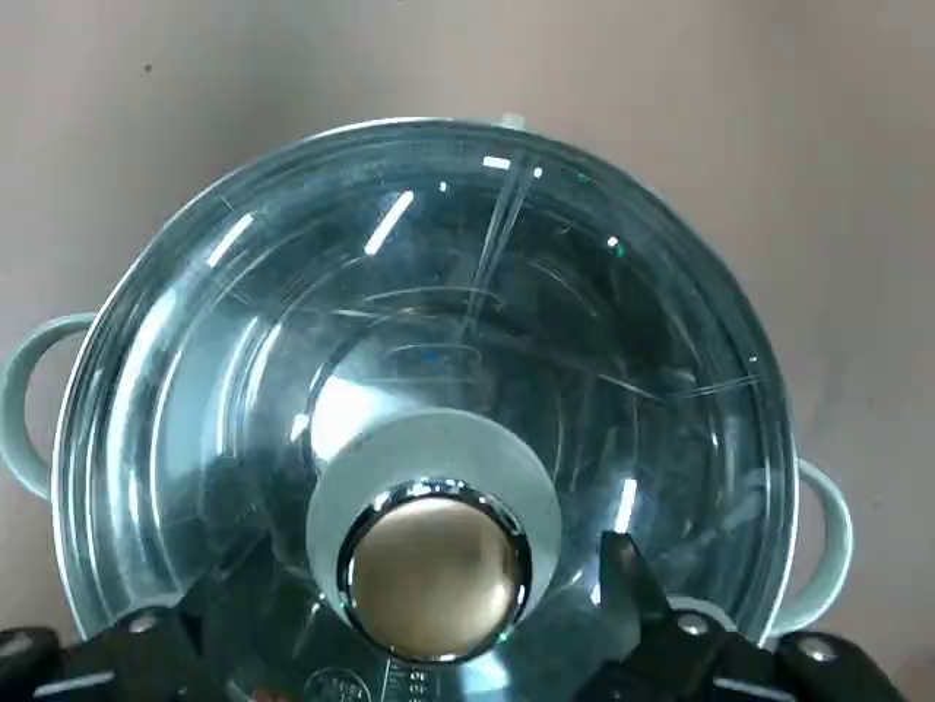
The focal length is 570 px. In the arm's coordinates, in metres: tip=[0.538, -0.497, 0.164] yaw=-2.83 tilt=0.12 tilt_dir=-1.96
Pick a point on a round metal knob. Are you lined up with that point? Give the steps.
Round metal knob: at (434, 571)
Spot straight below the gripper: (440, 543)
Error right in the image ≈ -0.002 m
Error up in the image ≈ 0.005 m (measured in the arm's xy plane; from this camera angle, the point appears below the landing spot)
Image right, in the arm's axes = (cos(yaw), sin(yaw)) = (cos(-2.83), sin(-2.83)) = (-0.952, -0.307)
Image up, in the arm's axes = (-sin(yaw), cos(yaw)) = (0.307, -0.952)
Move = error right · image right + error up · image up = -0.002 · (-0.952, -0.307) + 0.005 · (0.307, -0.952) = (0.003, -0.004) m
New position = tip + move = (0.538, -0.497) + (0.003, -0.004) = (0.541, -0.501) m
Distance to move = √(0.003² + (-0.004)²) = 0.005 m
Lined up (within 0.02 m)? 0.005 < 0.02, so yes
